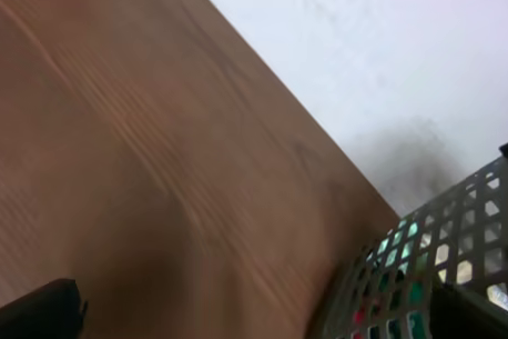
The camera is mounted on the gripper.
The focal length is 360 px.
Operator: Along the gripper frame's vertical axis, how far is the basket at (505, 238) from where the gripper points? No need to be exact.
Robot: 8 centimeters down.
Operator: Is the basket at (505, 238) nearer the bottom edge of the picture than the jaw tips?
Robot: No.
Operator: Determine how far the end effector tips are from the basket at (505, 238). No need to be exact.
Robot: Approximately 24 centimeters.
